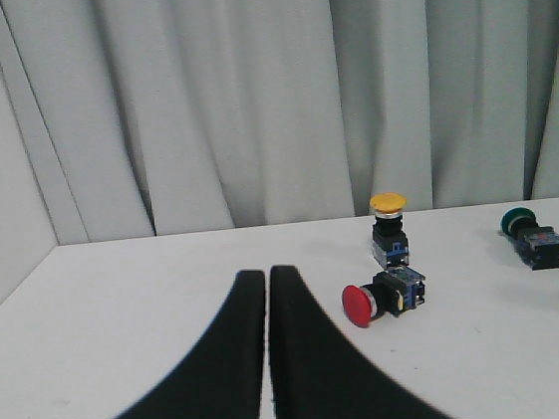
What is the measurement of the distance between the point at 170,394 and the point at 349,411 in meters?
0.025

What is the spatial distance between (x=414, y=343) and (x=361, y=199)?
285 mm

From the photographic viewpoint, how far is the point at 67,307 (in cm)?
56.8

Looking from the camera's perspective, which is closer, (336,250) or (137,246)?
(336,250)

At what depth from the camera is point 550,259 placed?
1.659ft

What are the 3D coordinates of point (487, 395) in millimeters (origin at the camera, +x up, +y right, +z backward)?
(-136, 153, -372)

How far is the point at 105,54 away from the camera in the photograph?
24.29 inches

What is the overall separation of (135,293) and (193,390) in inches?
20.86

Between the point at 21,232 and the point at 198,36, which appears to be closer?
the point at 198,36

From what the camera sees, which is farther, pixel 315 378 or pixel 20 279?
pixel 20 279

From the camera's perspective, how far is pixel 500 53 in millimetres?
566

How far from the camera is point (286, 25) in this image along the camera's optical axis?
56.1 cm

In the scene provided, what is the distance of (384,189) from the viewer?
66.0 cm

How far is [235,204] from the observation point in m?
0.702

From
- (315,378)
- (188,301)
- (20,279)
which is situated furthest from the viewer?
(20,279)

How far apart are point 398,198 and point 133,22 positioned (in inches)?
14.54

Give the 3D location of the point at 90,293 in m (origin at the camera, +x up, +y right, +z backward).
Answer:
(-0.098, -0.224, -0.588)

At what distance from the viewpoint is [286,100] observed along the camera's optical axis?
60.4 cm

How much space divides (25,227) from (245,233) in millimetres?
291

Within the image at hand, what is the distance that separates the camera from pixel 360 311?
17.70 inches

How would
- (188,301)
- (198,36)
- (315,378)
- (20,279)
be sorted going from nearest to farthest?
1. (315,378)
2. (188,301)
3. (198,36)
4. (20,279)

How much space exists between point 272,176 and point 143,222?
0.201 meters

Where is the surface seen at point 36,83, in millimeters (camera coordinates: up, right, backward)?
(160, -307, -612)
